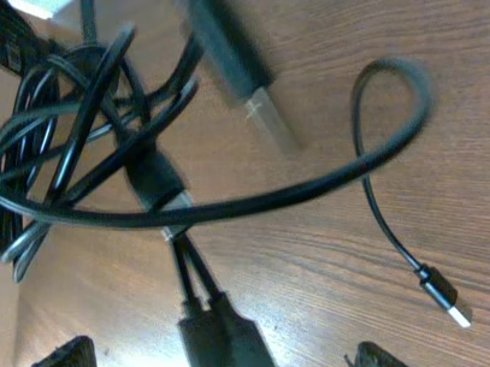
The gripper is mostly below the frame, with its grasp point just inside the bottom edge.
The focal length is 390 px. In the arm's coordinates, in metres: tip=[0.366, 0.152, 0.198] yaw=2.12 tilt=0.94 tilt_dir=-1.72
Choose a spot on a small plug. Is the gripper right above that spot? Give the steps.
Small plug: pixel (444, 295)
Spot straight below the gripper: (475, 302)
Error right in the image: about -0.017 m
Error up in the image: about 0.003 m
Image right, in the arm's axes = (cos(yaw), sin(yaw)) = (cos(2.12), sin(2.12)) = (-0.522, 0.853)
Image up, in the arm's axes = (-sin(yaw), cos(yaw)) = (-0.853, -0.522)
Move = error right * image right + error up * image up = -0.017 * (-0.522, 0.853) + 0.003 * (-0.853, -0.522) = (0.006, -0.016) m
Target = tip + move = (0.366, 0.152) + (0.006, -0.016) = (0.372, 0.136) m
Distance to move = sqrt(0.006^2 + (-0.016)^2) = 0.017 m
Lined up (within 0.02 m)? 0.017 < 0.02, so yes
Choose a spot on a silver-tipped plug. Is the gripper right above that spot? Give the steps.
Silver-tipped plug: pixel (260, 114)
Spot straight below the gripper: (475, 302)
Error right in the image: about -0.172 m
Error up in the image: about 0.167 m
Image right, in the arm's axes = (cos(yaw), sin(yaw)) = (cos(2.12), sin(2.12)) = (-0.522, 0.853)
Image up, in the arm's axes = (-sin(yaw), cos(yaw)) = (-0.853, -0.522)
Move = error right * image right + error up * image up = -0.172 * (-0.522, 0.853) + 0.167 * (-0.853, -0.522) = (-0.053, -0.234) m
Target = tip + move = (0.366, 0.152) + (-0.053, -0.234) = (0.313, -0.082) m
Distance to move = sqrt((-0.053)^2 + (-0.234)^2) = 0.240 m
Lined up (within 0.02 m)? 0.240 >= 0.02, so no
